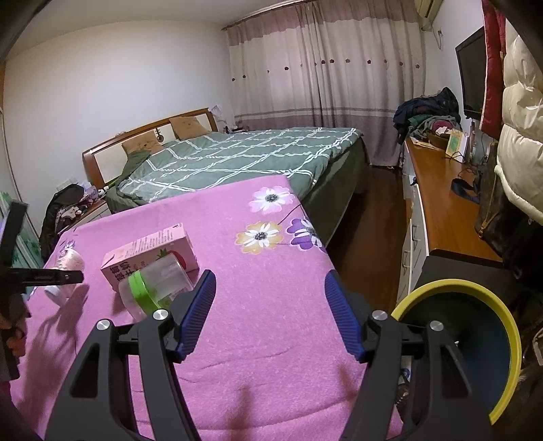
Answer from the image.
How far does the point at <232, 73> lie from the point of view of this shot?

110.7 in

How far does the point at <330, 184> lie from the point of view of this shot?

39.6 in

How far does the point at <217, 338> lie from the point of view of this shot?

6.3 in

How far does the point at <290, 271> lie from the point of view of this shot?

8.5 in

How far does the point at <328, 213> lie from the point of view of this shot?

39.6 in

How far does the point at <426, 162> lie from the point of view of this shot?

36.5 in

